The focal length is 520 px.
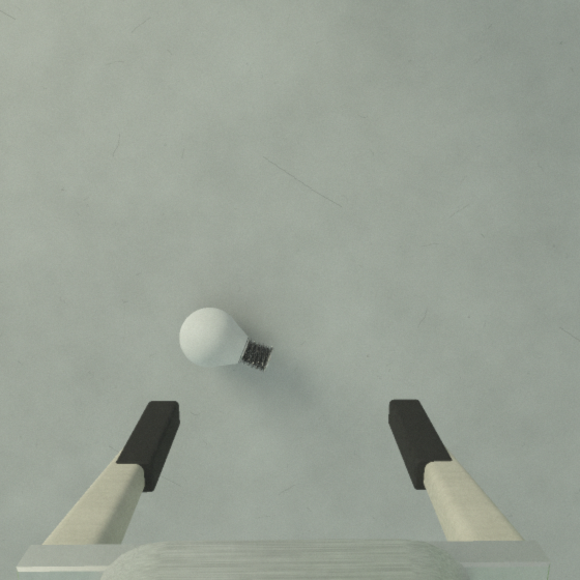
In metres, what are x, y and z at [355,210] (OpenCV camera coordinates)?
(0.039, -0.047, 0.307)

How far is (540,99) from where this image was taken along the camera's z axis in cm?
29.5

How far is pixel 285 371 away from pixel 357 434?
64mm

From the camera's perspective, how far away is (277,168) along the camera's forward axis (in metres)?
0.30

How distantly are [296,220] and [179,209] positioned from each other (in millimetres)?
70

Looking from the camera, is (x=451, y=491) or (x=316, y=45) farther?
(x=316, y=45)

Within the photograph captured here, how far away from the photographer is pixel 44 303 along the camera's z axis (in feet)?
1.04

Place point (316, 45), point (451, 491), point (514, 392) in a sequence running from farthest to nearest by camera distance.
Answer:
point (514, 392), point (316, 45), point (451, 491)

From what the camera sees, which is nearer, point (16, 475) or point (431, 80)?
point (431, 80)

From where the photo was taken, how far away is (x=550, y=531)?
0.35 meters

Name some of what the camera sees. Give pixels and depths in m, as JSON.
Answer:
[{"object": "bulb", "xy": [220, 341], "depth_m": 0.289}]

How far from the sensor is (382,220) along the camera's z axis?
308 mm

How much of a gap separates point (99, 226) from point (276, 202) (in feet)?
0.35

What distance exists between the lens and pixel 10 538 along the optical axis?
0.35 meters

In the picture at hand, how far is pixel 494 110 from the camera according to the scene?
29.6cm

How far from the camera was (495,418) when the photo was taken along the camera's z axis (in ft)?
1.09

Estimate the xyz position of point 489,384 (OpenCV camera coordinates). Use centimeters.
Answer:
(12.7, 6.0, 32.8)

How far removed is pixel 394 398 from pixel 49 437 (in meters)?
0.23
